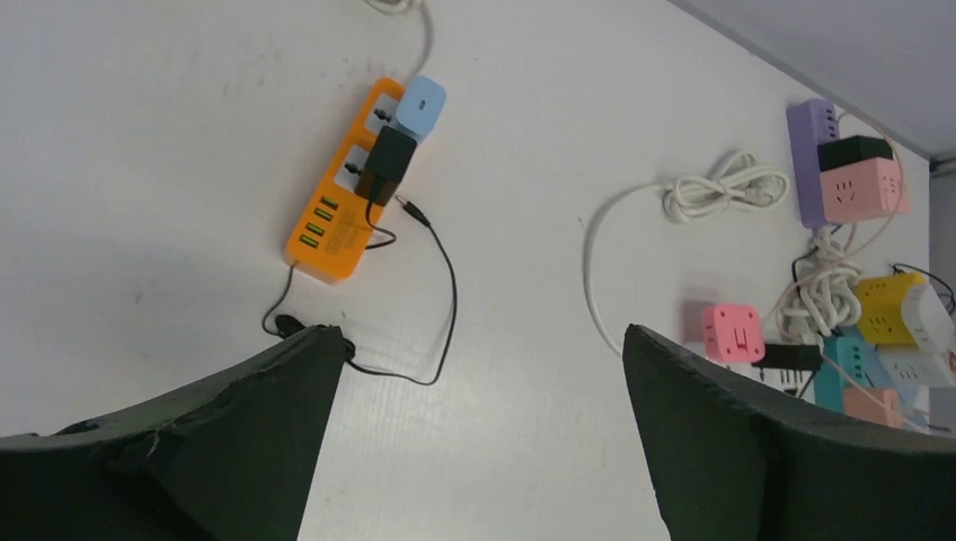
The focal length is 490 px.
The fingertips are 25.0 cm off the tabletop.
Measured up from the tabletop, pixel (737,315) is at 4.4 cm.
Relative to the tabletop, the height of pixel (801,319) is 1.9 cm.
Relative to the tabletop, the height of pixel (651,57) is 0.0 cm.
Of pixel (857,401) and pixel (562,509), pixel (857,401) is higher.
